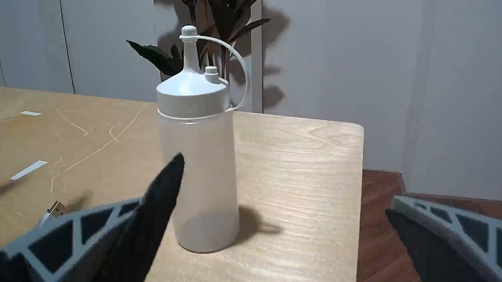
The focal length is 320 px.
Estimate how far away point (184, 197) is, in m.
0.217
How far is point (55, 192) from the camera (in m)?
0.296
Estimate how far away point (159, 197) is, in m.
0.098
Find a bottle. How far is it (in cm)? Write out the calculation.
Pixel: (195, 111)
Endpoints: (159, 136), (234, 142)
Size in pixels = √((234 − 159)² + (142 − 136)²) = 75 px
True size ≈ 4.9 cm
Depth = focal length × true size ÷ size in pixels = 320 × 4.9 ÷ 75 = 20.9 cm
